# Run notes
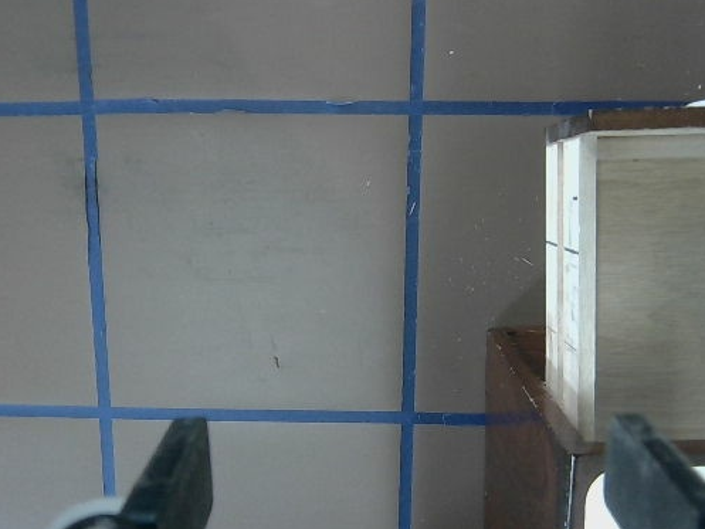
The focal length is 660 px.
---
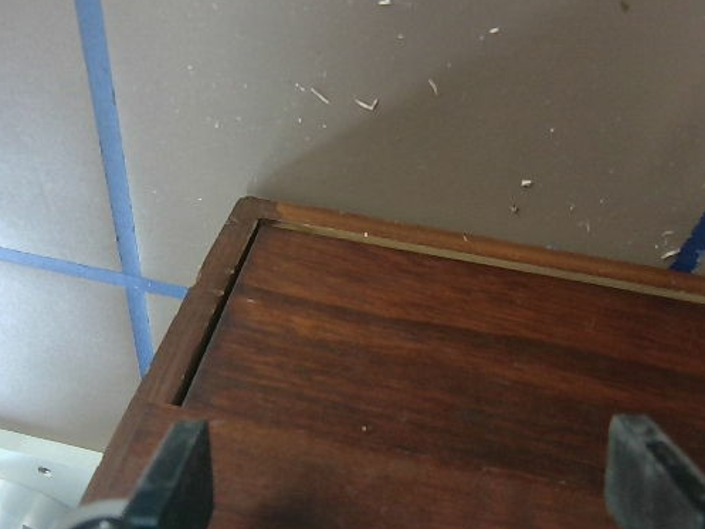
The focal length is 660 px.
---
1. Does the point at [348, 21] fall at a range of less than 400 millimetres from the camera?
Yep.
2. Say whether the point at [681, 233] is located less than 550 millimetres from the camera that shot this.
Yep.
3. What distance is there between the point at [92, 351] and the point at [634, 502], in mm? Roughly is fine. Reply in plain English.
Straight-line distance, the point at [92, 351] to the point at [634, 502]: 319 millimetres.
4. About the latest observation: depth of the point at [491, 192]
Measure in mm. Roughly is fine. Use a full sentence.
The point at [491, 192] appears at a camera distance of 252 millimetres.
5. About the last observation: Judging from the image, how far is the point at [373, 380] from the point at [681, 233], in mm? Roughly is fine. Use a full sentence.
The direct distance between the point at [373, 380] and the point at [681, 233] works out to 134 millimetres.
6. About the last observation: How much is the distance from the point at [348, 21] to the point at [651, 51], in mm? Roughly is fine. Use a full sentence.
The point at [348, 21] and the point at [651, 51] are 97 millimetres apart.
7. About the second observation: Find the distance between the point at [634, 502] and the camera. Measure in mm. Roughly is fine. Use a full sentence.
From where the picture was taken, the point at [634, 502] is about 127 millimetres away.
